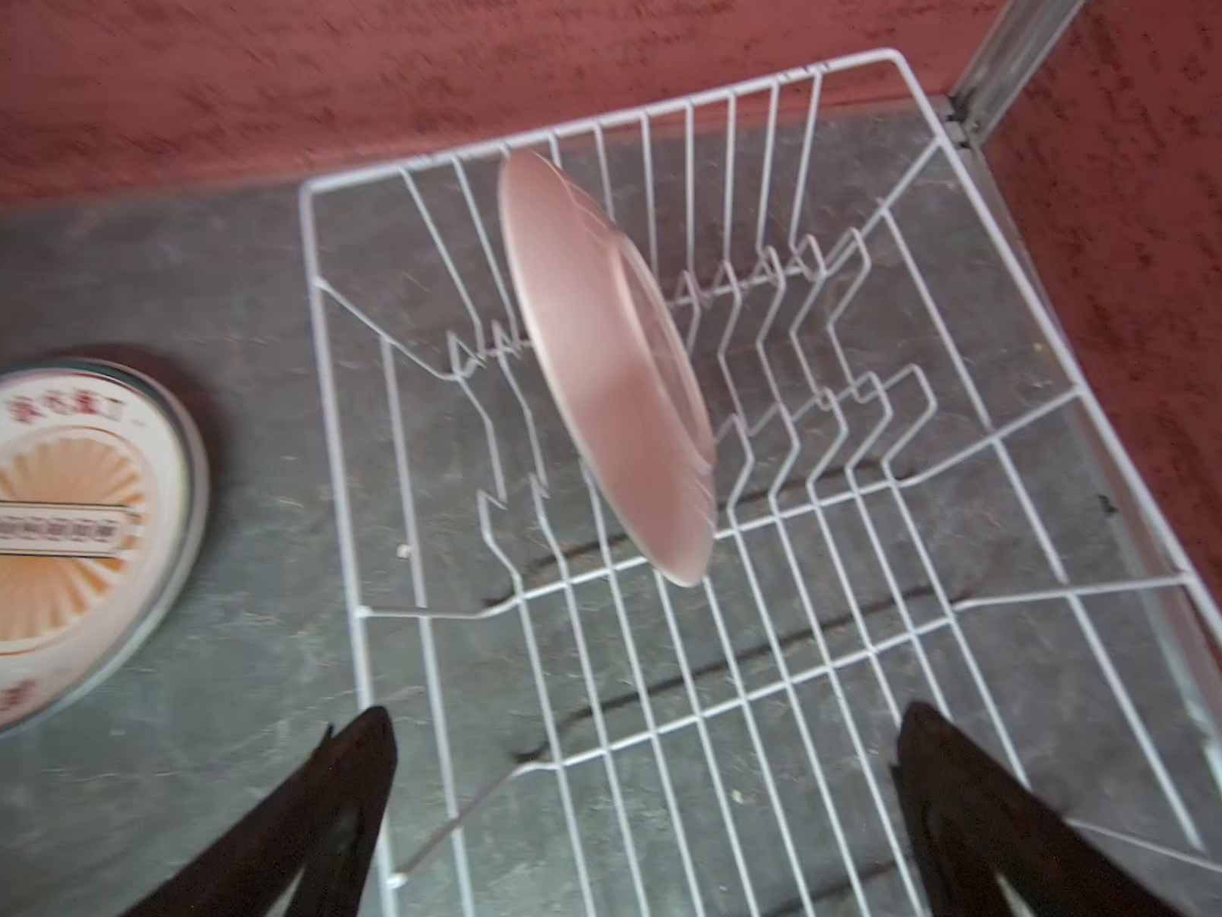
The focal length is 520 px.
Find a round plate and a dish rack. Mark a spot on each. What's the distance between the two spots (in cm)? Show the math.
Round plate: at (58, 460), depth ≈ 31.5 cm
Dish rack: at (1051, 663), depth ≈ 30.3 cm
Difference in the image plane ≈ 61.0 cm
Depth difference = 31.5 - 30.3 = 1.2 cm
Straight-line distance = √(difference in the image plane² + depth difference²) = √(61.0² + 1.2²) = 61.0 cm
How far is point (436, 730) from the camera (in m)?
0.284
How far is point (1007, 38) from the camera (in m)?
0.412
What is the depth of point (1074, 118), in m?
0.396
